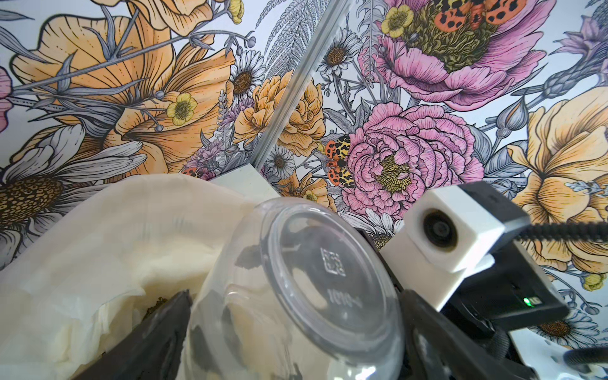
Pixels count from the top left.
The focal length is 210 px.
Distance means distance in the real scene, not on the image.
The distance of point (514, 16) from point (340, 53) is about 0.34m.
The distance between the lens and point (170, 285) is 0.36m.
The picture puts point (380, 26) at a depth of 0.50m.
The distance from the camera to point (514, 16) is 0.40m.
The range from the camera to point (531, 67) is 0.41m.
Measured from the camera, point (170, 67) is 0.33m away.
Along the camera's viewing axis, point (325, 78) is 0.61m out.
